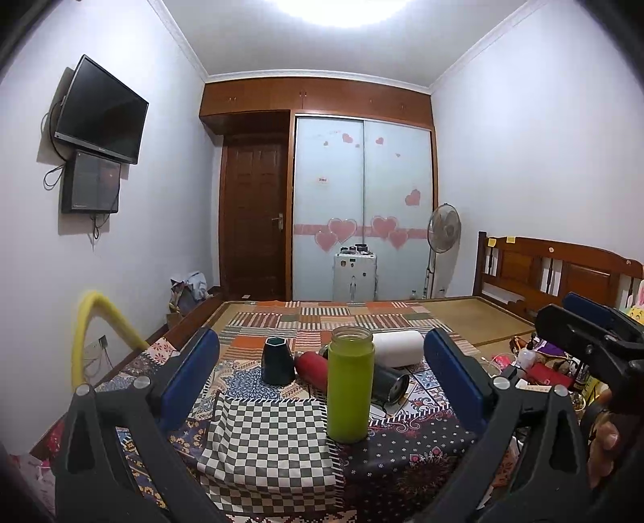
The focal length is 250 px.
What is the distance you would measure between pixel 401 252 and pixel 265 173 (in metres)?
1.825

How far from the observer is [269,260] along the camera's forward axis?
2.959 meters

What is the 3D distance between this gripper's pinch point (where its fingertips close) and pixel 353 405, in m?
0.223

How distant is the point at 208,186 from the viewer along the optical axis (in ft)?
8.728

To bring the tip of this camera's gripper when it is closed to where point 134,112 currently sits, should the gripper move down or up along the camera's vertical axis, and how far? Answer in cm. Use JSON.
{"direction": "up", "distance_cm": 91.0}

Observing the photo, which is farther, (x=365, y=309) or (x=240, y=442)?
(x=365, y=309)

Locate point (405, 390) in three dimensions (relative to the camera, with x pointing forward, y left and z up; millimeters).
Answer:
(397, -155, -244)

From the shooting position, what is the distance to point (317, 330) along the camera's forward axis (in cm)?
117.6

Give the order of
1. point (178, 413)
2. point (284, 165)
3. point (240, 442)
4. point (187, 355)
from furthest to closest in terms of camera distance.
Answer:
point (284, 165) > point (240, 442) > point (187, 355) > point (178, 413)

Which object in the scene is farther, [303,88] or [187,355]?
[303,88]

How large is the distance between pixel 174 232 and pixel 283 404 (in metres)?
2.011

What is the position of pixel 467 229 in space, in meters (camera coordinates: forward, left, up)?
(1.881, -1.270, 0.258)

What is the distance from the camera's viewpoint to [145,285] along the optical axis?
56.41 inches

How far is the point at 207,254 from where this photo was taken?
9.044 feet

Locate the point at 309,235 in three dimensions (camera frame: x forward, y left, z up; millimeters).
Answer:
(2387, 121, 228)

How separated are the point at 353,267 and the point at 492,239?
115.2 centimetres

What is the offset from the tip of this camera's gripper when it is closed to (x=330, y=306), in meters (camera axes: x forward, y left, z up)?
(1.396, -0.052, -0.258)

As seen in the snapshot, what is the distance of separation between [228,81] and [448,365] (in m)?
2.968

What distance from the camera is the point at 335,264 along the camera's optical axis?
2080 mm

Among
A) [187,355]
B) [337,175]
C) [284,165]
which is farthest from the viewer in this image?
[284,165]

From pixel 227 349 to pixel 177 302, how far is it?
3.832 feet

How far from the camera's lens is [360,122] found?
2.241 meters

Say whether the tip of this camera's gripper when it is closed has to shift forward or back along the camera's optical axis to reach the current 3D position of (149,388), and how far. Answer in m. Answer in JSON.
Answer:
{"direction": "back", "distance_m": 0.068}

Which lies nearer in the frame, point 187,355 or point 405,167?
point 187,355

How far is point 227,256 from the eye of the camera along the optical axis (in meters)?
2.937

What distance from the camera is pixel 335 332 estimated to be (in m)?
0.312

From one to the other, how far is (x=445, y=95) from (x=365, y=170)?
1.237 meters
